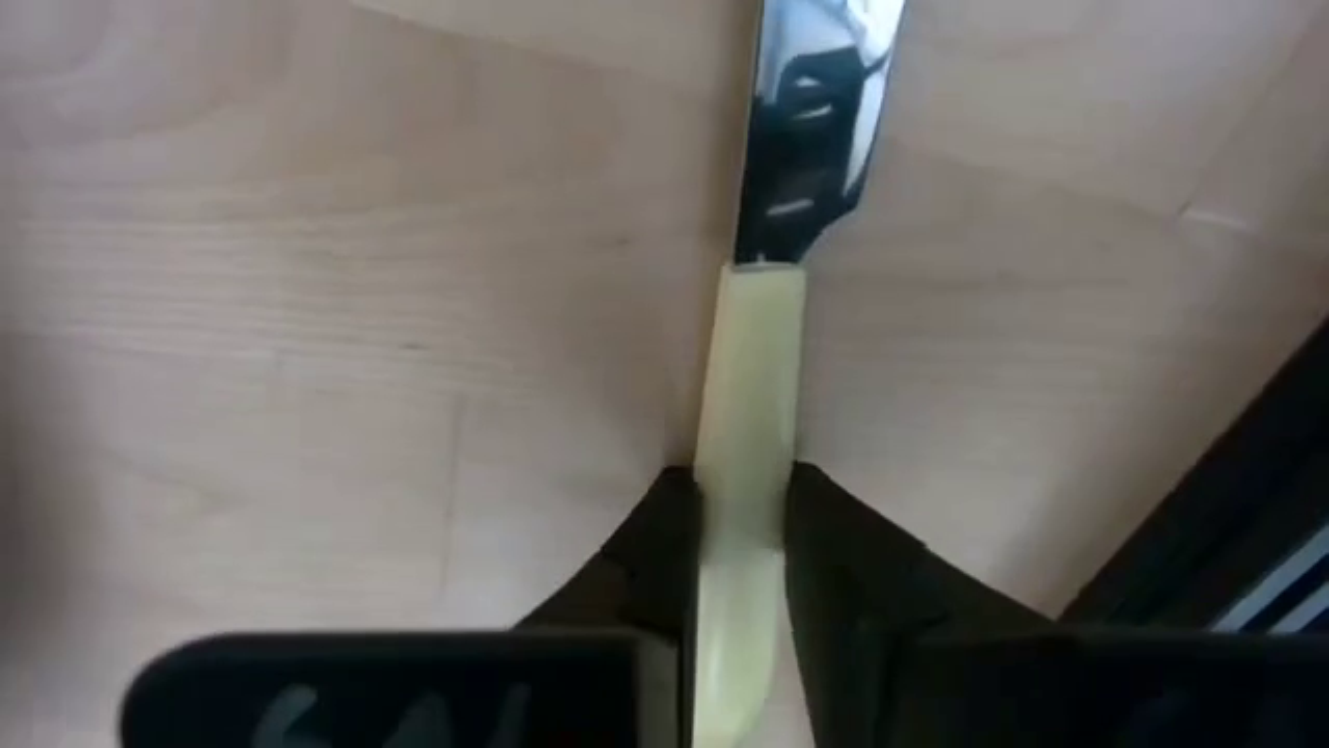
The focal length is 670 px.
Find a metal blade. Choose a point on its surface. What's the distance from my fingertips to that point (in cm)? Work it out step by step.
Where the fingertips would meet: pixel (731, 491), depth: about 10.9 cm
Metal blade: pixel (827, 38), depth: about 6.5 cm
Forward = object depth - fingertip depth = 6.5 - 10.9 = -4.4 cm
Right of the fingertips: about 0.5 cm
Down from the fingertips: about -5.2 cm
Straight-line distance = sqrt(forward^2 + right^2 + down^2) = sqrt((-4.4)^2 + 0.5^2 + (-5.2)^2) = 6.8 cm
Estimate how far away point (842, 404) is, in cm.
8.7
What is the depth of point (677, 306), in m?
0.081
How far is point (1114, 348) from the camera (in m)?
0.091
